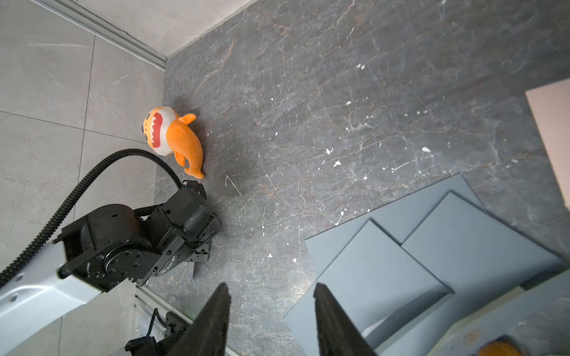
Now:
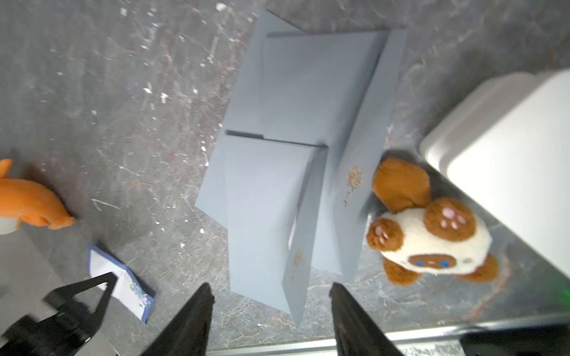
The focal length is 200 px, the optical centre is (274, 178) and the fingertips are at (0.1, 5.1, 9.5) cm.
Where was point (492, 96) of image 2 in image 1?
out of view
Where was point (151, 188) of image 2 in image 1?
[278, 204]
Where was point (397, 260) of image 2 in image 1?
out of view
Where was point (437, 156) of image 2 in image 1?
out of view
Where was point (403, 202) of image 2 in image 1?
out of view
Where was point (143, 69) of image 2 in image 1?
[335, 139]
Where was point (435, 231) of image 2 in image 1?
out of view
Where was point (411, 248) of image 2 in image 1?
out of view
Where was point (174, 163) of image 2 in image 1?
[310, 204]
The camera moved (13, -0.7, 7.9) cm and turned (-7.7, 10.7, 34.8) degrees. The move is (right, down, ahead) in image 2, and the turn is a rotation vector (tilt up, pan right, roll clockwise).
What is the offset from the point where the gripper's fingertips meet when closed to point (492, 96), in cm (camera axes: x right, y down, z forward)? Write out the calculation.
Match in image 1: out of view, so can't triangulate
Depth: about 12.6 cm
Right of the camera: about 13.8 cm
Down from the camera: about -4.8 cm
From the fingertips = (right, down, depth) - fingertips = (13.8, -4.8, 12.6) - (0.1, 5.1, 9.5) = (13.7, -9.9, 3.1) cm
Between the fingers? no
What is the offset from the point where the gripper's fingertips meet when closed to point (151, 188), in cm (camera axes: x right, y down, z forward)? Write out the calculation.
Match in image 1: (278, 204)
Lens distortion: small
Without the rotation = (278, 204) rotated by (7.7, -10.7, -34.8) degrees = (249, 183)
Parallax in x = 249 - 151 = 98 px
Pixels from centre = 249 - 274 = -25 px
Depth = (focal length * move right - pixels from centre * move ahead) / parallax = (200 * 13 - (-25) * 7.9) / 98 = (2600 - (-197.5)) / 98 = 2797.5 / 98 = 28.5 cm
Right of the camera = (x - centre x) * depth / focal length = (151 - 274) * 28.5 / 200 = -17.5 cm
Down from the camera = (y - centre y) * depth / focal length = (188 - 178) * 28.5 / 200 = 1.4 cm
From the fingertips = (right, down, depth) - fingertips = (-17.5, 1.4, 28.5) - (0.1, 5.1, 9.5) = (-17.6, -3.7, 19.0) cm
Between the fingers? no
